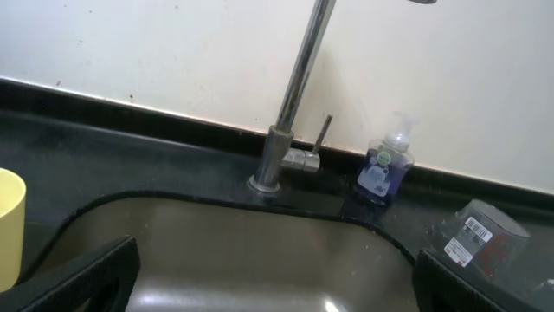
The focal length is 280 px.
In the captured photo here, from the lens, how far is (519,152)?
2.012ft

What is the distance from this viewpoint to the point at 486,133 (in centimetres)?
57.6

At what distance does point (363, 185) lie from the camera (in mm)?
493

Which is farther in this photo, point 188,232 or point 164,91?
point 164,91

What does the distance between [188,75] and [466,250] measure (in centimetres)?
48.3

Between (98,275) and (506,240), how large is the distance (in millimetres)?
467

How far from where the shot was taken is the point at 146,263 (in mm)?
318

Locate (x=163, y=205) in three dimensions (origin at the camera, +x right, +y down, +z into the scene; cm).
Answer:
(-13.5, 5.6, 33.9)

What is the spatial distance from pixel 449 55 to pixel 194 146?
1.531 feet

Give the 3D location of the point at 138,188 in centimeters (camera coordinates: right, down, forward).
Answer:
(-16.9, 3.7, 34.8)

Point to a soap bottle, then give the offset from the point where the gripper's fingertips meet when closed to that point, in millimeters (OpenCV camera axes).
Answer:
(386, 169), offset (185, -12, 376)

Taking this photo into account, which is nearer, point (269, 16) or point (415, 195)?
point (269, 16)

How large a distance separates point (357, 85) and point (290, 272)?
0.323 metres

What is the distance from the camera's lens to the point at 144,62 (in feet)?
1.395

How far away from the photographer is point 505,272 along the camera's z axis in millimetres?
422

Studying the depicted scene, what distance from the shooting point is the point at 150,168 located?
39.2 centimetres

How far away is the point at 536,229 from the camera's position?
589 mm

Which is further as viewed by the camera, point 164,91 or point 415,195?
point 415,195
